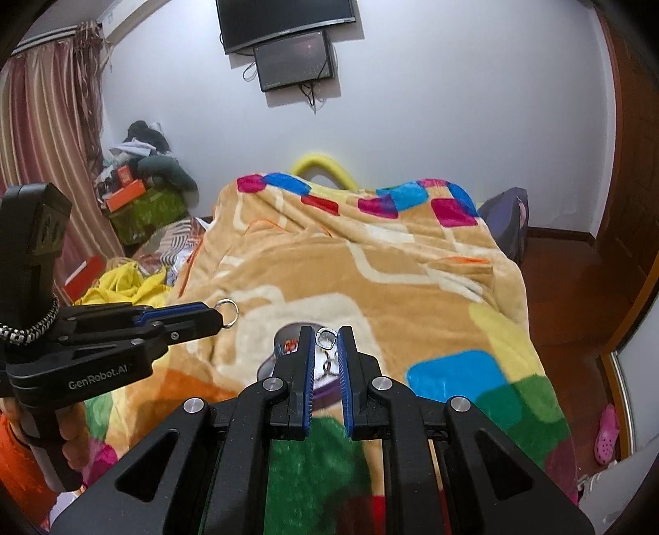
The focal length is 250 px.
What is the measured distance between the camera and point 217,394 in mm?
240

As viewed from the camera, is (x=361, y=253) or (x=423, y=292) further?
(x=361, y=253)

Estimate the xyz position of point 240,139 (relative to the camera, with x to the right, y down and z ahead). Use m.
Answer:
(-0.489, -0.805, 1.343)

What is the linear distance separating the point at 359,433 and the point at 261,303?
30.4 cm

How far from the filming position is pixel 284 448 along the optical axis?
0.185 meters

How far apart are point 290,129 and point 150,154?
98.0 centimetres

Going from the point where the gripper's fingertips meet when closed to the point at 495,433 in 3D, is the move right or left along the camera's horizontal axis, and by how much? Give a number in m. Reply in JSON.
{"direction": "right", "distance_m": 0.049}

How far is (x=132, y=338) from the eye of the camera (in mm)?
102

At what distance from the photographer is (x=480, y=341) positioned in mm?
237

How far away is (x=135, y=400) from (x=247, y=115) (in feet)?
4.927

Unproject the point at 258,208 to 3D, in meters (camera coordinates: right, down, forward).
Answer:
(-0.165, -0.169, 0.647)

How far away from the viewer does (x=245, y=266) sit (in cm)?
42.2

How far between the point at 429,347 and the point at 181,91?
6.087 ft

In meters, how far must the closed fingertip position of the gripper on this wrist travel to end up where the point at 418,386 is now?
0.149

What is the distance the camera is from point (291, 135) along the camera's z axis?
128.0cm

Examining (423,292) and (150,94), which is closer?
(423,292)

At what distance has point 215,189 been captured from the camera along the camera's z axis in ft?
5.212

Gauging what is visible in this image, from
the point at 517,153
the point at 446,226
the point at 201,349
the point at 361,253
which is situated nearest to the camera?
the point at 201,349

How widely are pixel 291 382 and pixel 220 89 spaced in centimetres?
165.7

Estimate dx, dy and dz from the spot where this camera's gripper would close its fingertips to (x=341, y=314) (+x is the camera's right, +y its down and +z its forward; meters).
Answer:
(0.025, 0.016, 0.190)

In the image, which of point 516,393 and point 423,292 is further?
point 423,292

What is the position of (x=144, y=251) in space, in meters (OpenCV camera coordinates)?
(-0.870, -0.102, 1.036)

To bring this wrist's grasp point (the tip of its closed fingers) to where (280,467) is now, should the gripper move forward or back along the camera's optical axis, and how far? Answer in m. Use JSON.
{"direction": "forward", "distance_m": 0.040}

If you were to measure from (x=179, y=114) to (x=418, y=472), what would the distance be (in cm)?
191.0

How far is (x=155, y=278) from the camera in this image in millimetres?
629

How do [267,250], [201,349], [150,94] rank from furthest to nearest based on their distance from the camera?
[150,94] > [267,250] > [201,349]

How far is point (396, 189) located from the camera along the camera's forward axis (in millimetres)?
704
